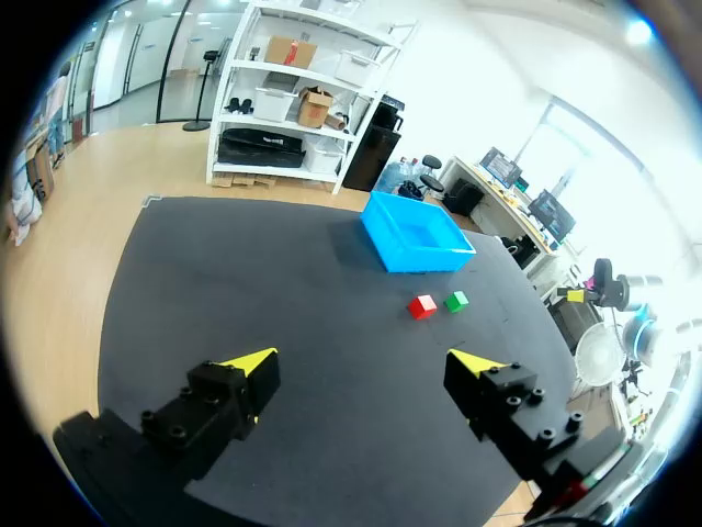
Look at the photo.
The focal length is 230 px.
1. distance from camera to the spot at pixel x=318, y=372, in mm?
244 mm.
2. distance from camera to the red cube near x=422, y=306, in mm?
359 mm.
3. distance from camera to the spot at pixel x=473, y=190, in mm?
2716 mm.
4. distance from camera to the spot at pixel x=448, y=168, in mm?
2609 mm.
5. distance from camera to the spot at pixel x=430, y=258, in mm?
429 mm.
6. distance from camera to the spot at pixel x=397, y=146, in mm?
2175 mm.
